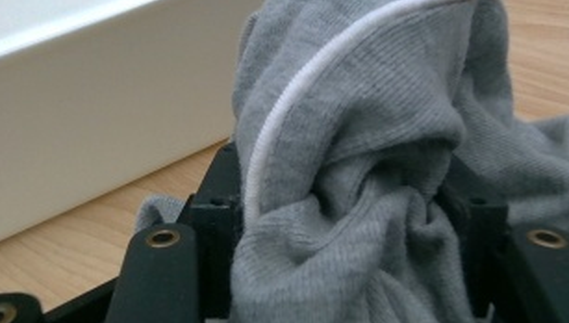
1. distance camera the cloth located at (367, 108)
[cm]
7.0
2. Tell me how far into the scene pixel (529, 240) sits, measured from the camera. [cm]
6.8
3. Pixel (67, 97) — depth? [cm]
14.9
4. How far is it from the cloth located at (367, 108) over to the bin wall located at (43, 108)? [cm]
12.9
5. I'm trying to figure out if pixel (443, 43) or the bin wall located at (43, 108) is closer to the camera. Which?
pixel (443, 43)
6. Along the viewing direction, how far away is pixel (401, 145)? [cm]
7.6
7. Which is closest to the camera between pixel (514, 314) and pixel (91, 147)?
pixel (514, 314)
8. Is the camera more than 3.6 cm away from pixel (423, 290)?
yes
